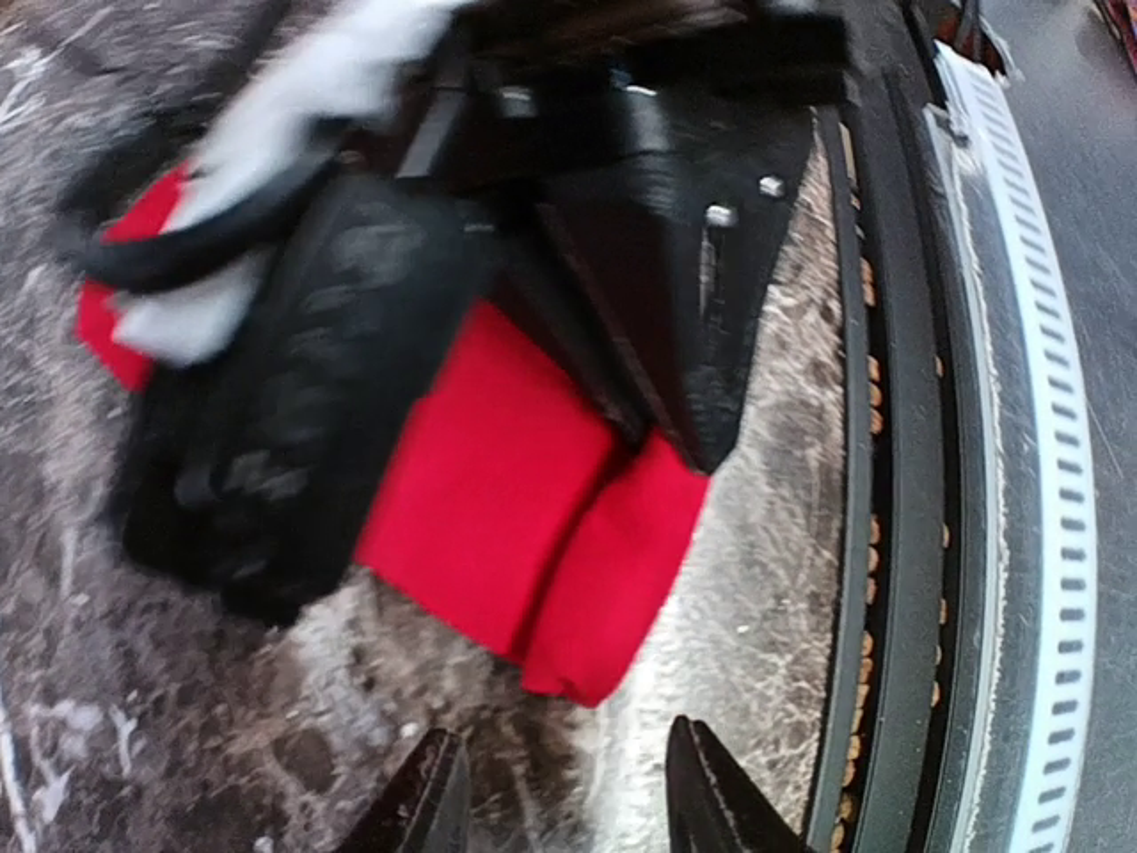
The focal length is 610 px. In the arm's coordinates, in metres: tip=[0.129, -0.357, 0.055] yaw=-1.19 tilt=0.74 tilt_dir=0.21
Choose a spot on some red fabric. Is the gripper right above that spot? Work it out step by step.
Red fabric: at (519, 523)
Where the gripper would land: (536, 709)
Offset right in the image ≈ -0.004 m
Offset up in the image ≈ 0.044 m
Image right, in the arm's axes = (cos(yaw), sin(yaw)) = (cos(-1.19), sin(-1.19)) = (0.372, -0.928)
Image up, in the arm's axes = (-sin(yaw), cos(yaw)) = (0.928, 0.372)
Move = offset right × image right + offset up × image up = -0.004 × (0.372, -0.928) + 0.044 × (0.928, 0.372) = (0.039, 0.020) m
Goal = tip + move = (0.129, -0.357) + (0.039, 0.020) = (0.168, -0.337) m
Distance to move = √(0.039² + 0.020²) = 0.044 m
Lined up (within 0.02 m)? 0.044 ≥ 0.02, so no
